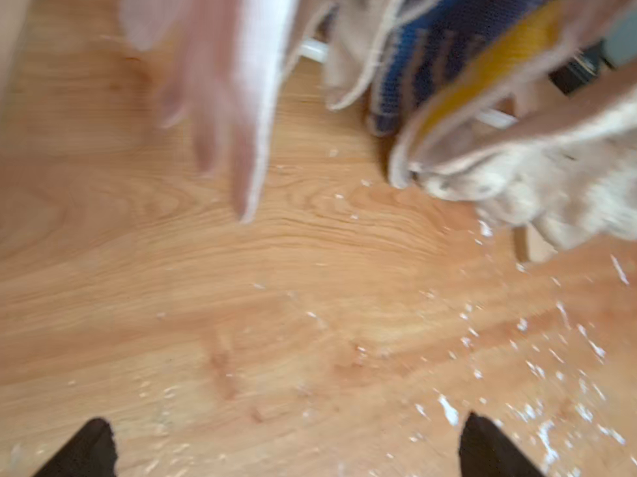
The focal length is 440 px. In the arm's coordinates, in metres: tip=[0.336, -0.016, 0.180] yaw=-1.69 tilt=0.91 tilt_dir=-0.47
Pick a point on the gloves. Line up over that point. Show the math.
Gloves: pixel (632, 139)
Going straight down, the gripper lands at: (165, 396)
Error right in the picture: about 0.205 m
Error up in the picture: about 0.115 m
Picture right, in the arm's axes = (cos(yaw), sin(yaw)) = (cos(-1.69), sin(-1.69)) = (-0.119, -0.993)
Picture up, in the arm's axes = (-sin(yaw), cos(yaw)) = (0.993, -0.119)
Move = error right * picture right + error up * picture up = 0.205 * (-0.119, -0.993) + 0.115 * (0.993, -0.119) = (0.090, -0.217) m
Goal = tip + move = (0.336, -0.016) + (0.090, -0.217) = (0.426, -0.233) m
Length of the move = sqrt(0.090^2 + (-0.217)^2) = 0.235 m
Lined up already (within 0.02 m)? 0.235 >= 0.02, so no
